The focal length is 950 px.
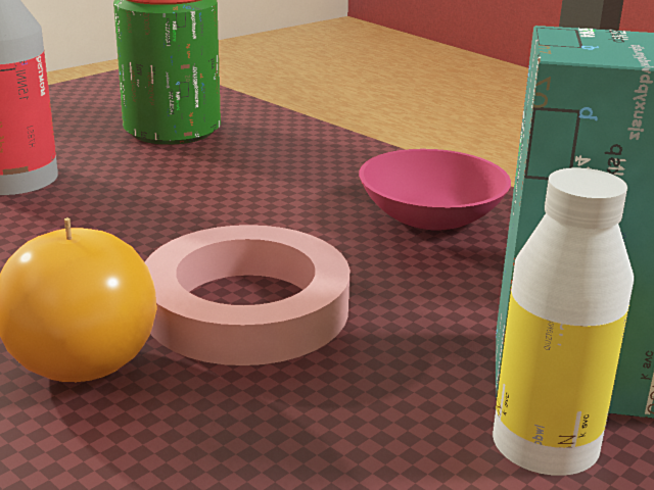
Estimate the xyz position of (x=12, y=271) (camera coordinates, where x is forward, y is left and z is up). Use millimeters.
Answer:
(434, 144, -12)

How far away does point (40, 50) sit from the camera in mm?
640

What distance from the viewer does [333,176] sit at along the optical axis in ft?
2.30

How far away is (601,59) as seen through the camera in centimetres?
38.5

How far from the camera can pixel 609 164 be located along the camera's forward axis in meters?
0.40

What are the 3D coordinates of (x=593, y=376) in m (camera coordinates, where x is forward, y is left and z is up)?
(0.388, -0.109, -0.054)

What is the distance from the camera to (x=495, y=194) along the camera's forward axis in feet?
2.08

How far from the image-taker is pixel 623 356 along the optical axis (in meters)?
0.43

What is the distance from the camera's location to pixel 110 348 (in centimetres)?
43.4

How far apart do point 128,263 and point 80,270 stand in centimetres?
2.5

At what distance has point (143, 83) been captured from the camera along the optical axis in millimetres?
724

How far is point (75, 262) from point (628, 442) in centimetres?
26.4

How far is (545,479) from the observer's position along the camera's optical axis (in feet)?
1.33

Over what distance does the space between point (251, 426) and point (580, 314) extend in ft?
0.52

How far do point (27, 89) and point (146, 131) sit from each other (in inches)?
4.88

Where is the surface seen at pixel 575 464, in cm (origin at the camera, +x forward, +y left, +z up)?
(40.8, -10.7, -9.5)
